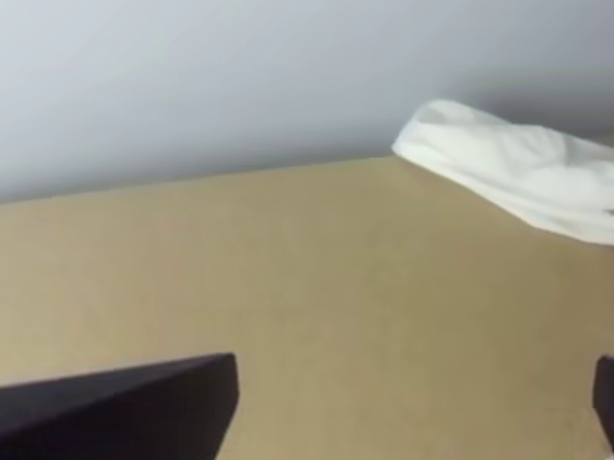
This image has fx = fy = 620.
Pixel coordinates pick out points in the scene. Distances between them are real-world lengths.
Question: Quick check: how far is the spot at (586, 20) from the spot at (210, 170)? Tell me briefly.
Answer: 43.7 centimetres or so.

Question: The spot at (210, 170) or the spot at (215, 47), which one's closer? Tell me briefly.
Answer: The spot at (215, 47) is nearer.

Question: How far is the spot at (586, 20) from where the picture was taken? Tell me briefly.
Answer: It's 58.8 centimetres away.

Question: From where this photo was taken, how far away is the spot at (559, 38)? Tell me briefly.
Answer: I'd estimate 60.2 centimetres.

Question: which is deeper the spot at (391, 45) or the spot at (115, 357)
Tell me briefly.
Answer: Probably the spot at (391, 45).

Question: So how far away from us is the spot at (274, 151) in this picture? Tell me briefly.
Answer: The spot at (274, 151) sits about 65.2 centimetres away.

